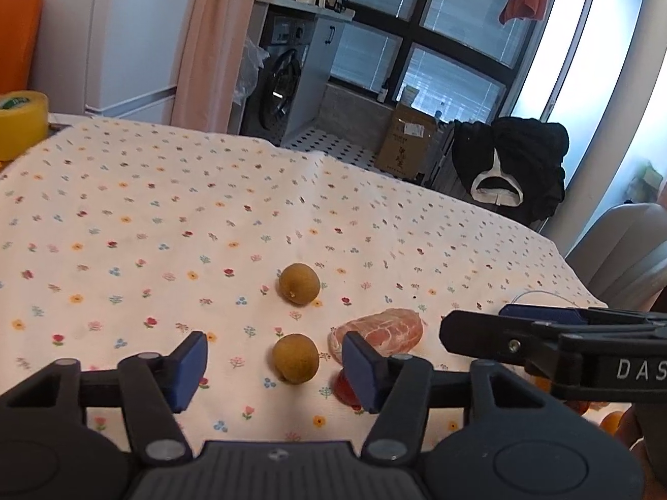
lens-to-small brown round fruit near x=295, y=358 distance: 197 mm
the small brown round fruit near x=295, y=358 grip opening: 24 mm
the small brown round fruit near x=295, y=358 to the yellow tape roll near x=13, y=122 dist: 331 mm
